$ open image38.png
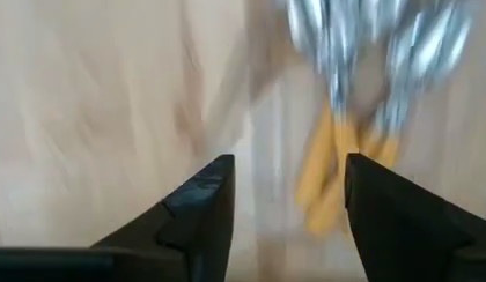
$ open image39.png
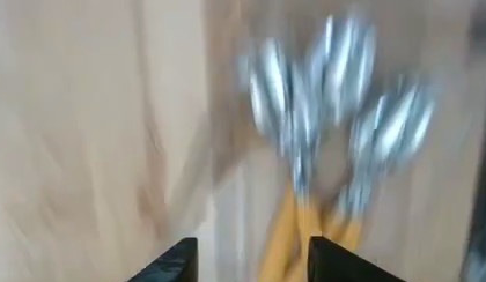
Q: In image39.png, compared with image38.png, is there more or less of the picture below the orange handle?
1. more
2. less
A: 2.
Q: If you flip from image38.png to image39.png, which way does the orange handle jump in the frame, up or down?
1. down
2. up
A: 1.
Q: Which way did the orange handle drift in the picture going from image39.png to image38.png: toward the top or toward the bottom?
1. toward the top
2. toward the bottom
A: 1.
